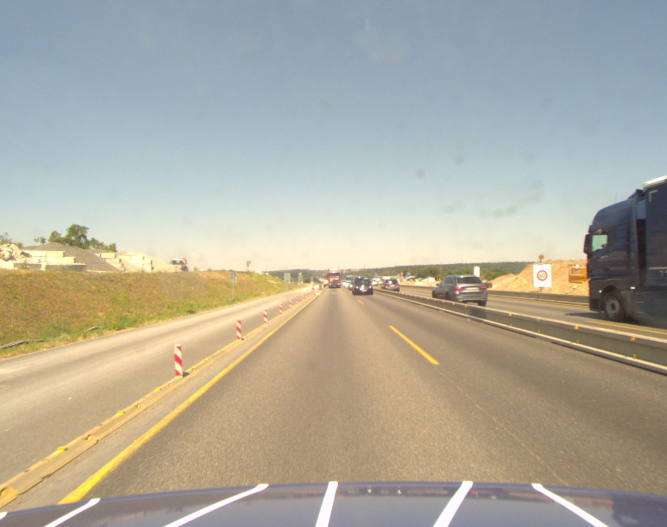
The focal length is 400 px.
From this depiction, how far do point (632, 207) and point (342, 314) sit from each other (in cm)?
1136

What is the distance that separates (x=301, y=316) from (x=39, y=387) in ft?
39.4

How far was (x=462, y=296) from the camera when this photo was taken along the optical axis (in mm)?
18130

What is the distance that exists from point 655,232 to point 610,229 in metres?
1.76

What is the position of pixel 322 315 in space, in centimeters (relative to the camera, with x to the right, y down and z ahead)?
(-56, 247, 1831)

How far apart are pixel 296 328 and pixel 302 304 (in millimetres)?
13668

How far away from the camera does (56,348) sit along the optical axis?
1157 centimetres

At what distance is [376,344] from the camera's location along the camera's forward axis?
10.1 m

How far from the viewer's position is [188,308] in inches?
937

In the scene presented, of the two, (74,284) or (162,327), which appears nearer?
(162,327)

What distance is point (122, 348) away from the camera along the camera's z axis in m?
10.7

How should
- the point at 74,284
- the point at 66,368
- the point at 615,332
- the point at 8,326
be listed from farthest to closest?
the point at 74,284, the point at 8,326, the point at 615,332, the point at 66,368

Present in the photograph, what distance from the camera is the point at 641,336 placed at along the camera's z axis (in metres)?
10.1

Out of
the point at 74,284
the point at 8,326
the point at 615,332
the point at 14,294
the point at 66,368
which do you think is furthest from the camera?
the point at 74,284

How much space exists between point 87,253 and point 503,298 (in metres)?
48.1

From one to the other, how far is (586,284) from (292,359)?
27.8 m

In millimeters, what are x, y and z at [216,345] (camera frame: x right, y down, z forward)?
(-3117, 2196, 10436)

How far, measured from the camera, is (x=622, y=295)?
11987 millimetres

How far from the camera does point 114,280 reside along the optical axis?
82.0ft

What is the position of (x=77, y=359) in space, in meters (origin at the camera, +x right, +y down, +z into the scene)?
(-6.12, 2.30, 9.34)

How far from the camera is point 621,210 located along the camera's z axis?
12.2 m

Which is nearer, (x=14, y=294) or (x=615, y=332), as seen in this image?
(x=615, y=332)

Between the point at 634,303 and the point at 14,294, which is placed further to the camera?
the point at 14,294
